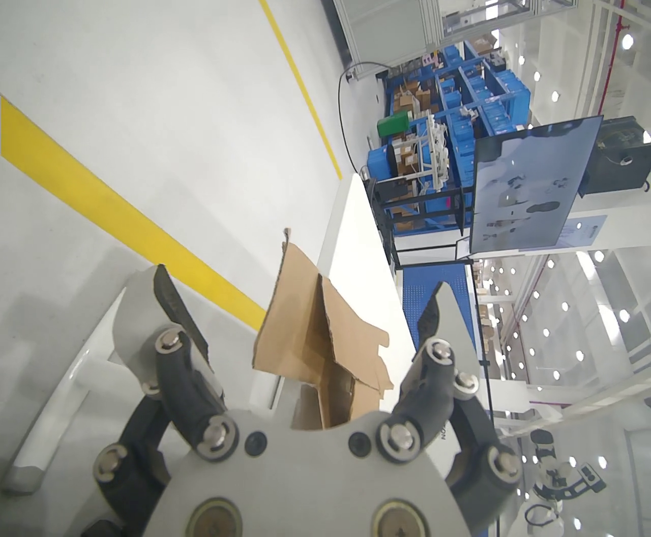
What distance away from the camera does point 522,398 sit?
409.0 centimetres

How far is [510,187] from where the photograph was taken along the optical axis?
6.540 feet

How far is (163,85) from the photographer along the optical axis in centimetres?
70.3

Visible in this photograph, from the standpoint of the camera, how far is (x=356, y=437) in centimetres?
6.0

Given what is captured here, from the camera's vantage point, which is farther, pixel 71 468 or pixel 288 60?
pixel 288 60

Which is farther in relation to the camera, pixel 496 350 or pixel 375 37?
pixel 496 350

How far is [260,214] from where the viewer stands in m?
1.099

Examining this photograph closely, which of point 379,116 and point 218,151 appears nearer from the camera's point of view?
point 218,151

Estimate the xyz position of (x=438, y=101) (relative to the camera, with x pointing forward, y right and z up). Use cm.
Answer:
(409.6, 223.5, 299.2)

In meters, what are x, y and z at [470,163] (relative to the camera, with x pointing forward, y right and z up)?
(2.884, 1.950, 1.335)

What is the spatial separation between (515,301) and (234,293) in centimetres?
614.1

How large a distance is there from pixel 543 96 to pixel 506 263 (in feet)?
10.343

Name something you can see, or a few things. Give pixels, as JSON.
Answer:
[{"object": "carton", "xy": [316, 331]}]

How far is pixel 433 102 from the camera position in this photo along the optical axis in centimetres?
432.5

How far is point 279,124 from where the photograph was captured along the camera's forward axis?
129.5cm

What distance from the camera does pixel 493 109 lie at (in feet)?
10.457

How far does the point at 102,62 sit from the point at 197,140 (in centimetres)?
30.7

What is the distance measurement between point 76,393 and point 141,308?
1.922 feet
